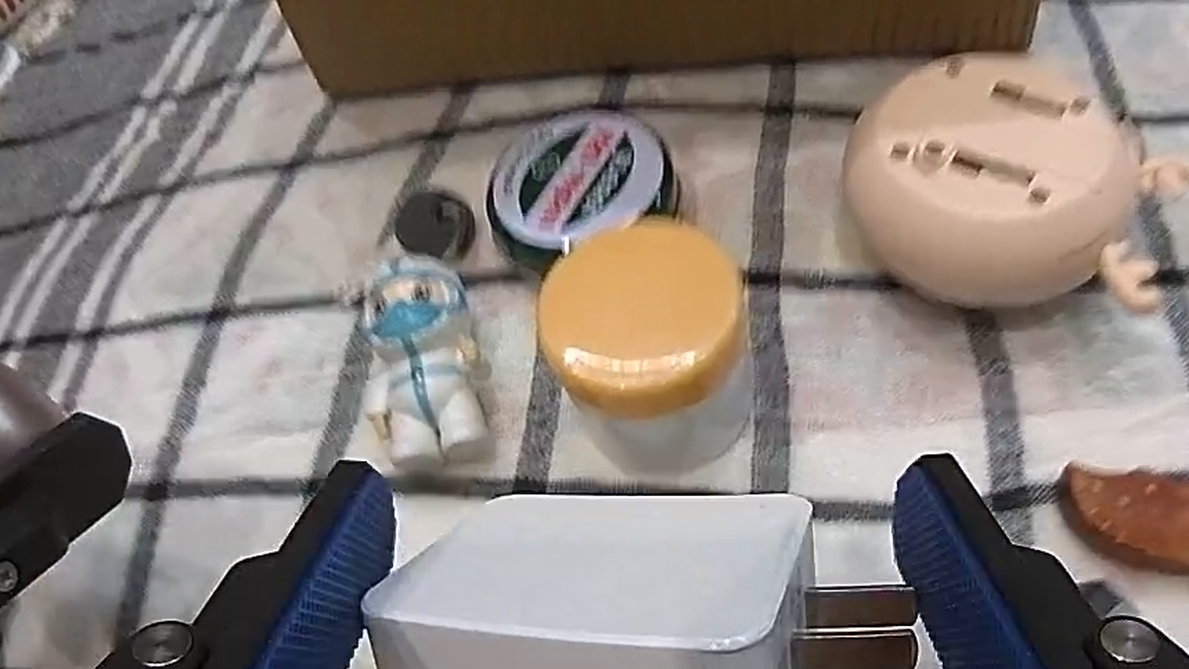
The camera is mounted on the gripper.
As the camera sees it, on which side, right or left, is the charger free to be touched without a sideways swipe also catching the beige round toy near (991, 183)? left
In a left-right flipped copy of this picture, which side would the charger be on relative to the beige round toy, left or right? right
